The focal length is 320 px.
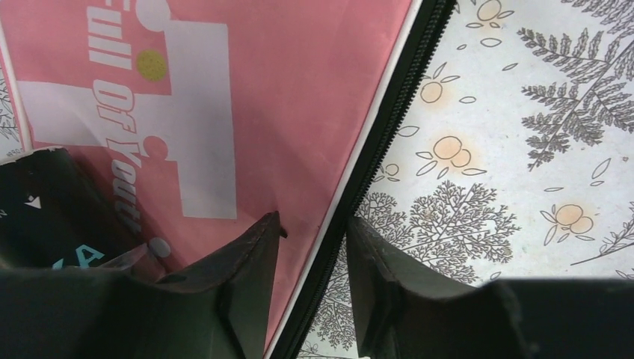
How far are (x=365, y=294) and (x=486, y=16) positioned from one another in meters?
0.107

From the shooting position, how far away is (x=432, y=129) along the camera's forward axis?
13.3 centimetres

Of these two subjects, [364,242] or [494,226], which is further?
[494,226]

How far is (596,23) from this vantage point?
0.112 meters

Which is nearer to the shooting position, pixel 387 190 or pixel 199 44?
pixel 199 44

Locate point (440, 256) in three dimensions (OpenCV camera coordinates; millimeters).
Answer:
(58, 35, 152)

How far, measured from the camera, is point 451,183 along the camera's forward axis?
13.9 centimetres

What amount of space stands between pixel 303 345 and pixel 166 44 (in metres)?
0.168

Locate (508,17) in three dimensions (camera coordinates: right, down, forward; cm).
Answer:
(6.9, -6.0, 11.5)

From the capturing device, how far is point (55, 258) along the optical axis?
4.26 inches

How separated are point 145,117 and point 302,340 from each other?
0.141 meters

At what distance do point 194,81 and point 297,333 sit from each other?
5.38 inches

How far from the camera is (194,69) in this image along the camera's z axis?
0.125 m

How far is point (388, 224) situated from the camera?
0.494 ft

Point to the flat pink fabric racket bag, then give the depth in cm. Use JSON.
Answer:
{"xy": [284, 112], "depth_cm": 12.8}

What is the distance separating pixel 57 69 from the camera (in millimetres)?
134

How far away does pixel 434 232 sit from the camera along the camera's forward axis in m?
0.148
